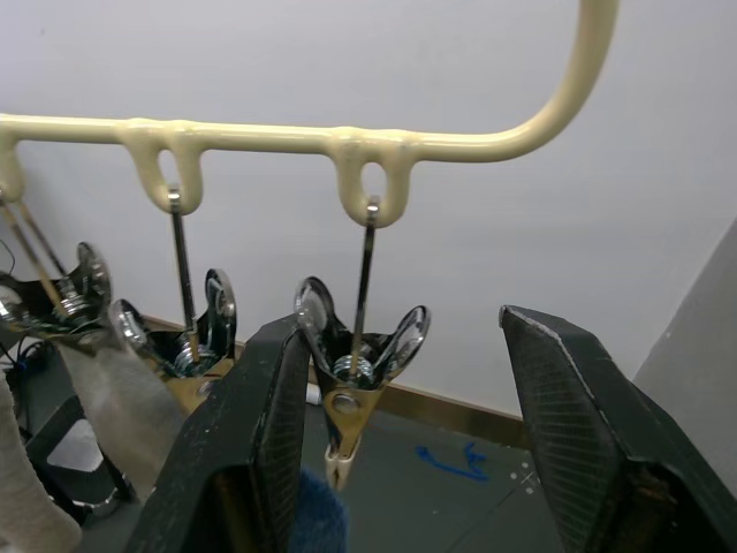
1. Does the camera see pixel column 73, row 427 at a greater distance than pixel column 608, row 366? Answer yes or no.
yes
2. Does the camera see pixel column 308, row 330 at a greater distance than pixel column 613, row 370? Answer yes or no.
yes
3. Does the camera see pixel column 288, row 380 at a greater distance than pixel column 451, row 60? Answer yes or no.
no
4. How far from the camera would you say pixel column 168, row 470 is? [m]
0.062
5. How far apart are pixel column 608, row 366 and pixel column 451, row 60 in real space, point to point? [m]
0.690
